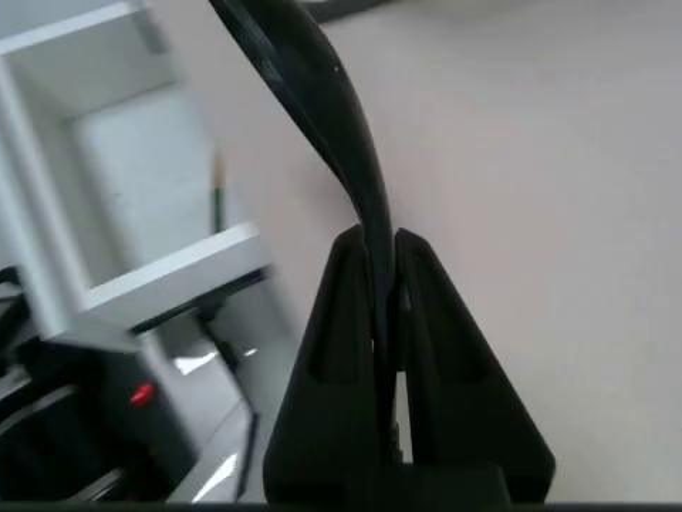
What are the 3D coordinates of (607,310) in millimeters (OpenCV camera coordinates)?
(109, 23, 187)

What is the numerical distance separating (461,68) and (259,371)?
78.7 centimetres

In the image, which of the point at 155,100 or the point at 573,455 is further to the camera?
the point at 155,100

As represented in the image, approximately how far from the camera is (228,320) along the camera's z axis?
3.008 feet

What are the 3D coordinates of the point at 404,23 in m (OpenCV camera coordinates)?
(0.029, -0.109, 0.215)

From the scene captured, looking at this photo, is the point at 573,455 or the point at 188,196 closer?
the point at 573,455

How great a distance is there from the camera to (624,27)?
22.8cm

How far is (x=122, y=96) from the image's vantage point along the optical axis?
635mm

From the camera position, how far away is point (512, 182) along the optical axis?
19.8 centimetres

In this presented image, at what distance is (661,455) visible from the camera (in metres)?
0.174

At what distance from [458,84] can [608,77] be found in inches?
3.00

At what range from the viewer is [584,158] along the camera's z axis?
204 millimetres

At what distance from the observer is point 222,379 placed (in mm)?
696

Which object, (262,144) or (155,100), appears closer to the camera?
(262,144)

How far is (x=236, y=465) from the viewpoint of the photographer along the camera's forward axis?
666 millimetres

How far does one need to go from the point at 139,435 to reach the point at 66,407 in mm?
129

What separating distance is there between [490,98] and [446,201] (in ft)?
0.184

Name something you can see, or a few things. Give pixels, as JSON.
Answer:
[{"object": "spoon", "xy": [301, 78]}]
